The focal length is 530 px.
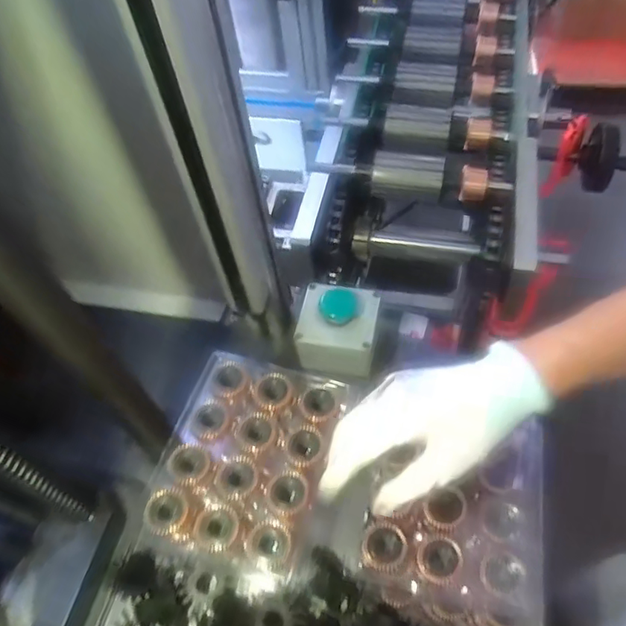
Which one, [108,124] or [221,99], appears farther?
[108,124]

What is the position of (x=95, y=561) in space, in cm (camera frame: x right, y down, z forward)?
(-19.2, 22.1, 47.7)

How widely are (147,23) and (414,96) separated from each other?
479mm

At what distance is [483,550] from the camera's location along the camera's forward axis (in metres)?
0.453

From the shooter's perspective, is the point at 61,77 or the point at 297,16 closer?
the point at 61,77

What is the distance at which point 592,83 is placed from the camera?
195.0 cm

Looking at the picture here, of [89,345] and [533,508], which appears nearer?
[89,345]

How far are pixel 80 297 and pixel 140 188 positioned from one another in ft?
0.682

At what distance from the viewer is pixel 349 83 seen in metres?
0.765

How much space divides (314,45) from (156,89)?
64.5cm

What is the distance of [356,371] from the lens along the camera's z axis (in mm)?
558

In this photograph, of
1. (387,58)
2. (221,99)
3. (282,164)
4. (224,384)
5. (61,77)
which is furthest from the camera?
(282,164)

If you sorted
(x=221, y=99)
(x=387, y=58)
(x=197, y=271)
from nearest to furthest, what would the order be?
(x=221, y=99)
(x=197, y=271)
(x=387, y=58)

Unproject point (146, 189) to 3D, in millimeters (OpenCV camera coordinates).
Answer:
(-155, -115, 514)

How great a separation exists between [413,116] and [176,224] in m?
0.325

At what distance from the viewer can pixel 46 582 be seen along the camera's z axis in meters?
0.457

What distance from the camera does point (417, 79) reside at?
718 millimetres

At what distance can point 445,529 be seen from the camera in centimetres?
44.5

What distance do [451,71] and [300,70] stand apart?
12.06 inches

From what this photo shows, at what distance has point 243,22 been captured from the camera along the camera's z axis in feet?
3.031

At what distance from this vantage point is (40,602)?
0.448 meters

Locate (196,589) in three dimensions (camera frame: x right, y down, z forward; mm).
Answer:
(-96, 230, 440)

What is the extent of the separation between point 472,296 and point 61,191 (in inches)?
38.64
